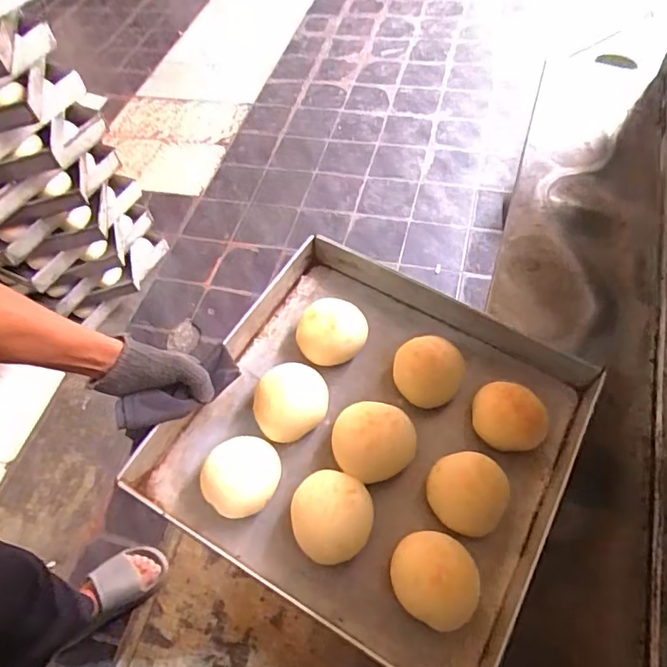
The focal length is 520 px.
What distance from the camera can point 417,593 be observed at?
0.57m

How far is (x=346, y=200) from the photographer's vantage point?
6.583 feet

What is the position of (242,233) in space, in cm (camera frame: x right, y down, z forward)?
(-33.5, -36.6, 192.0)

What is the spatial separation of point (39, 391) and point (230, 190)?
3.267 ft

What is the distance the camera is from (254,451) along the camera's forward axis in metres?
0.66

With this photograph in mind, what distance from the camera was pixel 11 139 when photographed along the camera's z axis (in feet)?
3.96

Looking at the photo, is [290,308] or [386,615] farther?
[290,308]

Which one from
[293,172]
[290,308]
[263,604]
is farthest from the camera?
[293,172]

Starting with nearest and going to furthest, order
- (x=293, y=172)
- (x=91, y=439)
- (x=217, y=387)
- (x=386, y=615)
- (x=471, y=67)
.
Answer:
(x=386, y=615) < (x=217, y=387) < (x=91, y=439) < (x=293, y=172) < (x=471, y=67)

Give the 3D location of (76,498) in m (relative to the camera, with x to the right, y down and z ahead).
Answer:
(-0.681, 0.438, 1.388)

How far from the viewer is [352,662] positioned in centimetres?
112.4

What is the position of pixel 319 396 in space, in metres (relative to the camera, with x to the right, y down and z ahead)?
(-0.018, 0.083, 0.693)

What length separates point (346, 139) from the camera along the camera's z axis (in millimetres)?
2182

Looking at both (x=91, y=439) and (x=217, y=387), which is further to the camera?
(x=91, y=439)

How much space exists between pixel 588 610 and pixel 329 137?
6.549 ft

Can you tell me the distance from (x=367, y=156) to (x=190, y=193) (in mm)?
730

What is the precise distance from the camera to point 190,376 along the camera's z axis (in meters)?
0.66

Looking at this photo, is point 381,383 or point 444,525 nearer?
point 444,525

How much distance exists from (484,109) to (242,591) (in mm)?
1968

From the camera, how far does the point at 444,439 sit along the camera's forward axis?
706 mm

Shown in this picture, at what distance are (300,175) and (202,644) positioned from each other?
5.355 feet

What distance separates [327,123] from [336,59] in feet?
1.61

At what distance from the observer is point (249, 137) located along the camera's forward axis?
2181 mm
